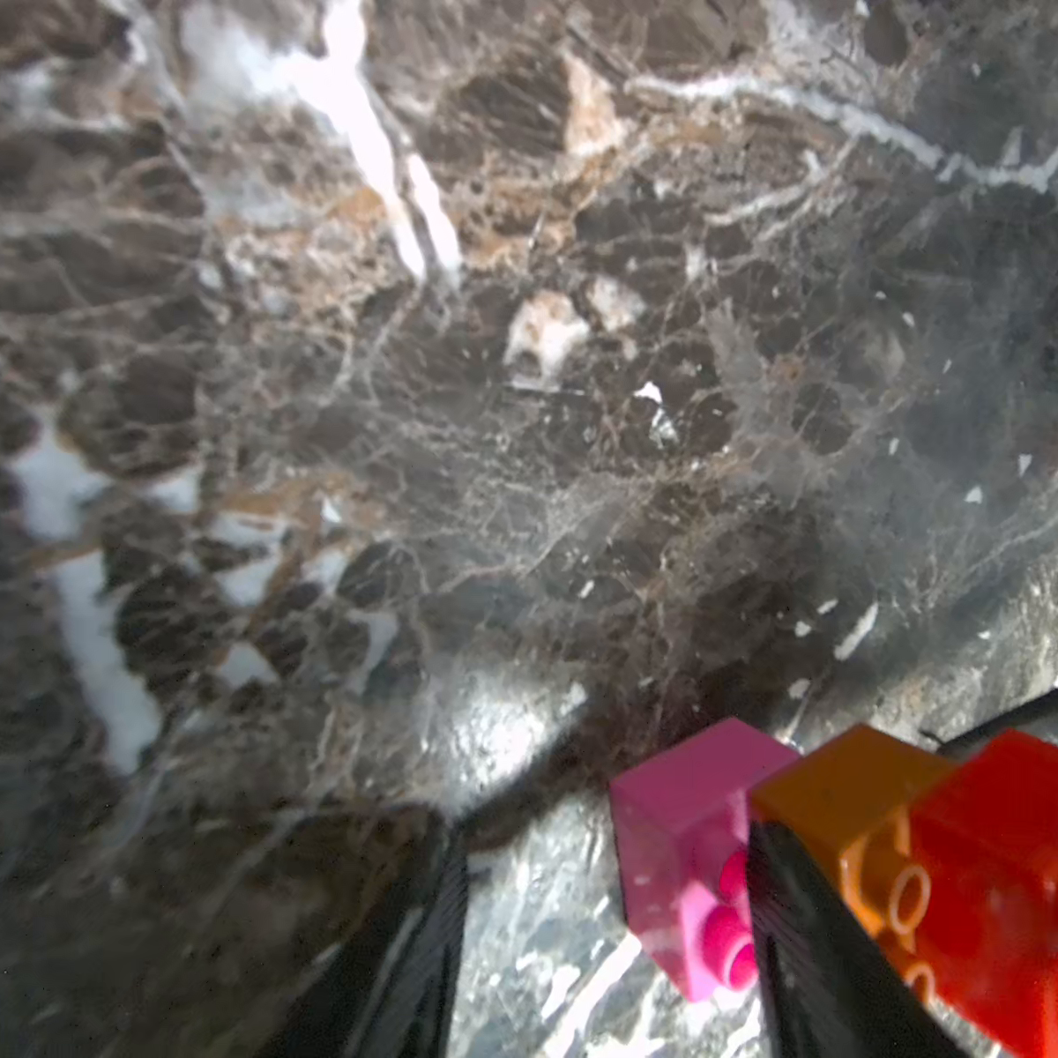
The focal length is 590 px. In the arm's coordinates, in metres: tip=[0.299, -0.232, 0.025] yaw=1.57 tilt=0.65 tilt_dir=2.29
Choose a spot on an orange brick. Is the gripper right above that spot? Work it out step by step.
Orange brick: pixel (845, 789)
Where the gripper would land: (559, 807)
Offset right in the picture ≈ 0.036 m
Offset up in the picture ≈ 0.008 m
Picture right, in the arm's axes = (cos(yaw), sin(yaw)) = (cos(1.57), sin(1.57)) = (0.001, 1.000)
Picture up, in the arm's axes = (-sin(yaw), cos(yaw)) = (-1.000, 0.001)
Move = offset right * picture right + offset up * picture up = 0.036 * (0.001, 1.000) + 0.008 * (-1.000, 0.001) = (-0.008, 0.036) m
Goal = tip + move = (0.299, -0.232) + (-0.008, 0.036) = (0.291, -0.196) m
Distance to move = sqrt((-0.008)^2 + 0.036^2) = 0.037 m
Lined up (within 0.02 m)? 0.037 >= 0.02, so no
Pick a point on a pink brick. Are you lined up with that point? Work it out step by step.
Pink brick: pixel (681, 823)
Where the gripper would land: (559, 807)
Offset right in the picture ≈ 0.013 m
Offset up in the picture ≈ 0.003 m
Picture right, in the arm's axes = (cos(yaw), sin(yaw)) = (cos(1.57), sin(1.57)) = (0.001, 1.000)
Picture up, in the arm's axes = (-sin(yaw), cos(yaw)) = (-1.000, 0.001)
Move = offset right * picture right + offset up * picture up = 0.013 * (0.001, 1.000) + 0.003 * (-1.000, 0.001) = (-0.003, 0.013) m
Goal = tip + move = (0.299, -0.232) + (-0.003, 0.013) = (0.296, -0.219) m
Distance to move = sqrt((-0.003)^2 + 0.013^2) = 0.013 m
Lined up (within 0.02 m)? 0.013 < 0.02, so yes
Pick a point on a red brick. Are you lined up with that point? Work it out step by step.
Red brick: pixel (1048, 870)
Where the gripper would land: (559, 807)
Offset right in the picture ≈ 0.048 m
Offset up in the picture ≈ 0.005 m, after correcting for the viewing angle (in raw pixels, the point is below the landing spot)
Picture right, in the arm's axes = (cos(yaw), sin(yaw)) = (cos(1.57), sin(1.57)) = (0.001, 1.000)
Picture up, in the arm's axes = (-sin(yaw), cos(yaw)) = (-1.000, 0.001)
Move = offset right * picture right + offset up * picture up = 0.048 * (0.001, 1.000) + 0.005 * (-1.000, 0.001) = (-0.005, 0.048) m
Goal = tip + move = (0.299, -0.232) + (-0.005, 0.048) = (0.294, -0.184) m
Distance to move = sqrt((-0.005)^2 + 0.048^2) = 0.048 m
Lined up (within 0.02 m)? 0.048 >= 0.02, so no
